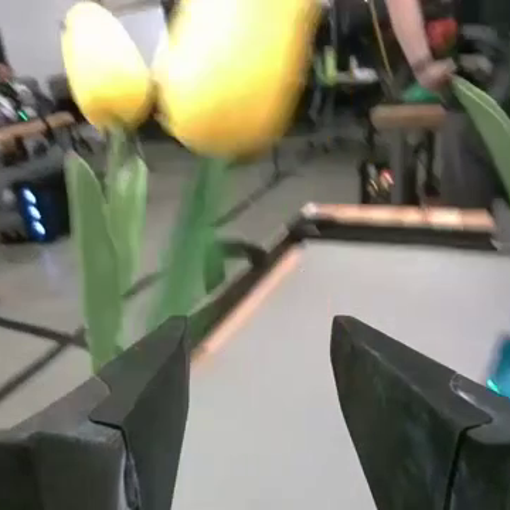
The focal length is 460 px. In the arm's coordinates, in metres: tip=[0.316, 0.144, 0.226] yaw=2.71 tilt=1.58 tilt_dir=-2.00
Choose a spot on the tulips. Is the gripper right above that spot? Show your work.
Tulips: at (228, 64)
Spot straight below the gripper: below the picture
Error right in the picture ~ -0.001 m
Error up in the picture ~ 0.019 m
Picture right, in the arm's axes = (cos(yaw), sin(yaw)) = (cos(2.71), sin(2.71)) = (-0.908, 0.418)
Picture up, in the arm's axes = (-sin(yaw), cos(yaw)) = (-0.418, -0.908)
Move = error right * picture right + error up * picture up = -0.001 * (-0.908, 0.418) + 0.019 * (-0.418, -0.908) = (-0.007, -0.018) m
Goal = tip + move = (0.316, 0.144) + (-0.007, -0.018) = (0.309, 0.126) m
Length of the move = sqrt((-0.007)**2 + (-0.018)**2) = 0.019 m
Lined up (within 0.02 m)? 0.019 < 0.02, so yes
